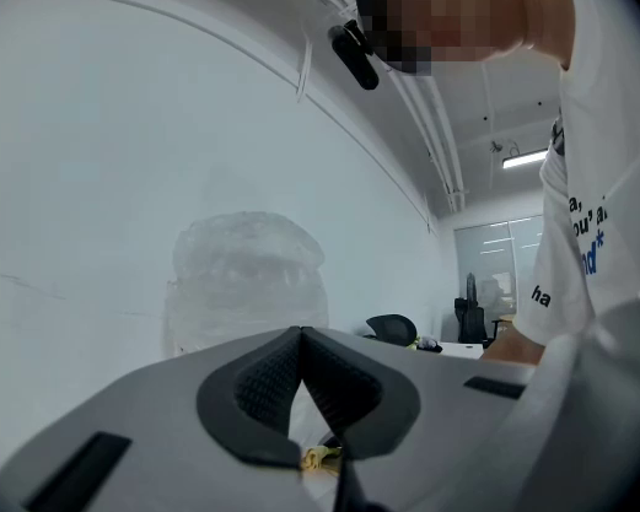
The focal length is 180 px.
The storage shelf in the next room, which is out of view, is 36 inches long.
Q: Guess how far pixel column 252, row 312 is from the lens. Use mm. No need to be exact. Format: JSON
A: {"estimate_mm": 206}
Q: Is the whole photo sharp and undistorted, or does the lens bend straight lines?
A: The wide-angle lens visibly bends straight lines, such as the edge where the wall meets the ceiling.
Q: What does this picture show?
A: It shows a gripper with dark jaws in an office-like room with a pale wall, a person in a white printed shirt at the right, and chairs in the background.
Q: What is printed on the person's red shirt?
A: The shirt is white, not red, and it has partly visible black and blue lettering.
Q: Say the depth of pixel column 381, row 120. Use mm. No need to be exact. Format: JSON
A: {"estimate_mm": 1543}
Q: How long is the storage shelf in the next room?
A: The storage shelf is 36 inches long.
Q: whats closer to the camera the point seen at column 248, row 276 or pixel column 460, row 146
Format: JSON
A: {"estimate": "point seen at column 248, row 276"}
